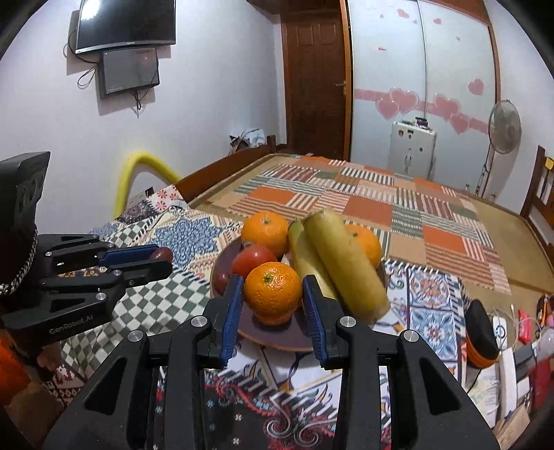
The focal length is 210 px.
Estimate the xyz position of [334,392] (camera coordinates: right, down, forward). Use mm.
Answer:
(53, 136, 136)

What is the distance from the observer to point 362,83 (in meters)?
1.49

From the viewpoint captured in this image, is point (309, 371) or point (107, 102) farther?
point (107, 102)

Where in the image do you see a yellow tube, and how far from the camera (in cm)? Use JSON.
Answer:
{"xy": [124, 178], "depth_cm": 105.4}

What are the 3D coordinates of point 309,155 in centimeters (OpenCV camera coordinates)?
(51.4, -99.8, 272.0)

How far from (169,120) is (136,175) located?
0.45 metres

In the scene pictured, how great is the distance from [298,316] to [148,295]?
0.614 feet

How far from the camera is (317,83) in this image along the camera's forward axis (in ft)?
7.00

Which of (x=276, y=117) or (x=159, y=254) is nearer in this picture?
(x=159, y=254)

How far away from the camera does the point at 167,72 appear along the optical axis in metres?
1.06

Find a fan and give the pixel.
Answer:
(504,126)

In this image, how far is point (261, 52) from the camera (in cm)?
185.2

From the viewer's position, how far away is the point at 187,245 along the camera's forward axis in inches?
12.59

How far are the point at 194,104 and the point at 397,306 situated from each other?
1751 mm

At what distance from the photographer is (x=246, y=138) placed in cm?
180.5

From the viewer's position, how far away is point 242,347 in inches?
7.05

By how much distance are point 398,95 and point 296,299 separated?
2.08m

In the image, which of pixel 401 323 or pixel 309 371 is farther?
pixel 401 323

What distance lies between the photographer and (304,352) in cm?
17.1
